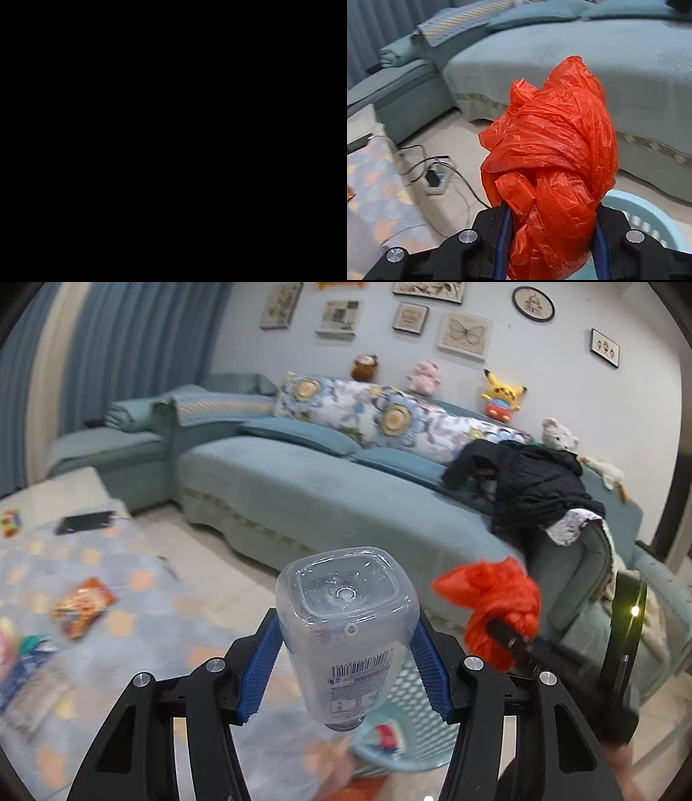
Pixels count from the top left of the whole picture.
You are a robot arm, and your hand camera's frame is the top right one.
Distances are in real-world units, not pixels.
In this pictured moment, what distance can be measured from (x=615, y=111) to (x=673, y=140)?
17.2cm

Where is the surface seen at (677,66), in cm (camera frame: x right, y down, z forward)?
(34.0, -16.1, 43.6)

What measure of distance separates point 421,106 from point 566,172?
5.072 ft

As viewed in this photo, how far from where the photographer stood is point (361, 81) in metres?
1.870

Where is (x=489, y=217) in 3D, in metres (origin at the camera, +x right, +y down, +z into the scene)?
(-0.013, 0.031, 0.095)

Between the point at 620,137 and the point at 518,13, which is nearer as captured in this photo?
the point at 620,137

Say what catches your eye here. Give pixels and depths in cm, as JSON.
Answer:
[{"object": "light blue trash basket", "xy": [648, 215], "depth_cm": 29.5}, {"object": "crumpled red plastic bag", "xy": [552, 180], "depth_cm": 9.3}, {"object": "power strip", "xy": [433, 178], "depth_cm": 102.8}]

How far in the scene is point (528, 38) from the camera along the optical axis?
0.925 metres

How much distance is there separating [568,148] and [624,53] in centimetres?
56.4

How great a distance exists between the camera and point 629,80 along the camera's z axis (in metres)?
0.525

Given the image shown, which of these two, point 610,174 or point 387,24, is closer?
point 610,174

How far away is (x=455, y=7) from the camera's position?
90.23 inches

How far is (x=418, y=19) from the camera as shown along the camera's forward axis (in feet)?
7.210

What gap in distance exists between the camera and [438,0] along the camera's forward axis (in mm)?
2257

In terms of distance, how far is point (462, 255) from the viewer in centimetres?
7.2

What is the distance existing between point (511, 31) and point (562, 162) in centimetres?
115.2

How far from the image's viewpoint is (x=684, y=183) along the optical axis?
548mm

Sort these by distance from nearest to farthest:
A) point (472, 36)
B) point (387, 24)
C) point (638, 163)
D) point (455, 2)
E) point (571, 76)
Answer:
point (571, 76) < point (638, 163) < point (472, 36) < point (387, 24) < point (455, 2)
